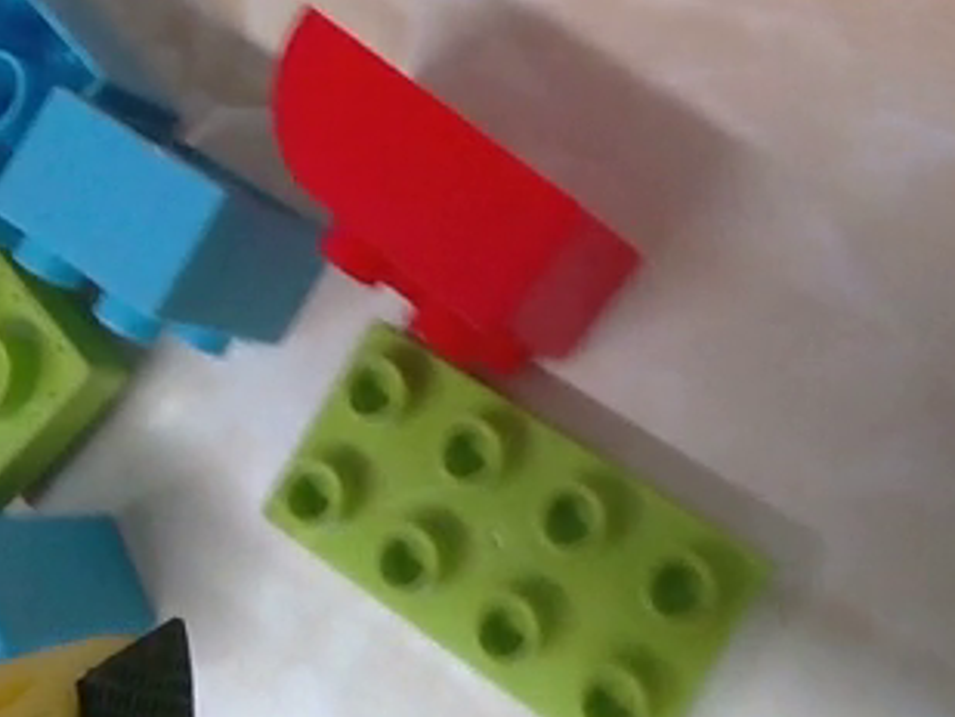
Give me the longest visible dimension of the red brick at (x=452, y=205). 0.050 m
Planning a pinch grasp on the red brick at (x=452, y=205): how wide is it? 0.025 m
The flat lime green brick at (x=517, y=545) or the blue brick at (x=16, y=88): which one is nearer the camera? the flat lime green brick
